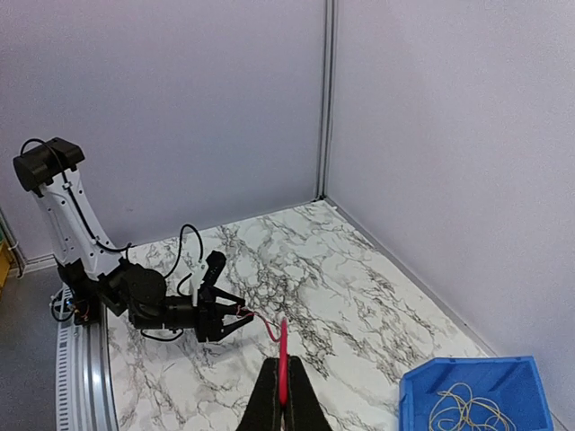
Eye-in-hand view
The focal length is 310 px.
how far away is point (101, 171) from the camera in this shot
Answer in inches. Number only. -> 29.0
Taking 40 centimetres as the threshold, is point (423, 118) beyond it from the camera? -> Yep
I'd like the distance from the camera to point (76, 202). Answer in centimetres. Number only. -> 40.7
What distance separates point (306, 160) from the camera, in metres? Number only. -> 1.012
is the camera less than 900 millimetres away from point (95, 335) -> Yep
